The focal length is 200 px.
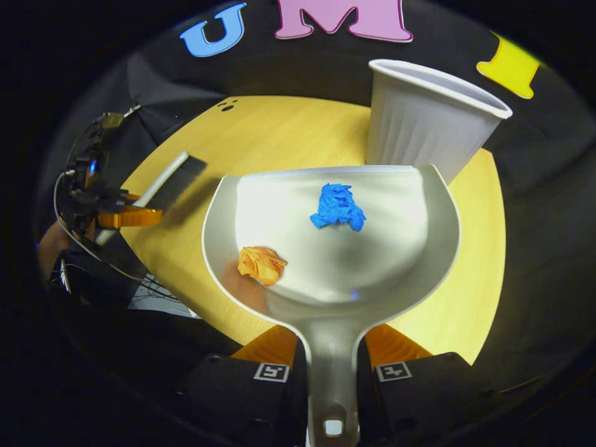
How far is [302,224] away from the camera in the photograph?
6.69 inches

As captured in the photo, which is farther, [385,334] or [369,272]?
[369,272]

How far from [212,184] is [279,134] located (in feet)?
0.506

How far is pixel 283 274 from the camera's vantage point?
6.15 inches

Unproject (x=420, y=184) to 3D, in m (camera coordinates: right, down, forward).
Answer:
(0.109, -0.042, 0.151)

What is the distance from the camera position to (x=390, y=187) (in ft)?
0.517

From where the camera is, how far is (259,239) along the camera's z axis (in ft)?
0.569

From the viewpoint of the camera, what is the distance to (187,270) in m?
0.233

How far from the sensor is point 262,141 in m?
0.325

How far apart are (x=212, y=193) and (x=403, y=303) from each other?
29.5 cm

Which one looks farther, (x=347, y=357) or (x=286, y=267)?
(x=286, y=267)

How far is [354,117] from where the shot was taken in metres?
0.319

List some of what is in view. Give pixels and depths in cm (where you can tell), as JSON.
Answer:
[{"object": "blue paper wad", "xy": [336, 207], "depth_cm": 16.2}, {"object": "grey dustpan", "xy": [422, 261], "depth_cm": 12.7}, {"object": "white ribbed garbage bin", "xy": [422, 133]}, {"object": "orange paper wad", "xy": [261, 264], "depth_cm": 15.4}]

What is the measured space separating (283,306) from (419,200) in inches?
5.88

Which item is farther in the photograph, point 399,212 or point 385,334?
point 399,212

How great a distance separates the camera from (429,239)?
0.435 ft

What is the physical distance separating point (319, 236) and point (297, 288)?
0.169 ft

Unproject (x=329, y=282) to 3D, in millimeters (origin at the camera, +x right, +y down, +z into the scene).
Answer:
(23, 51, 145)
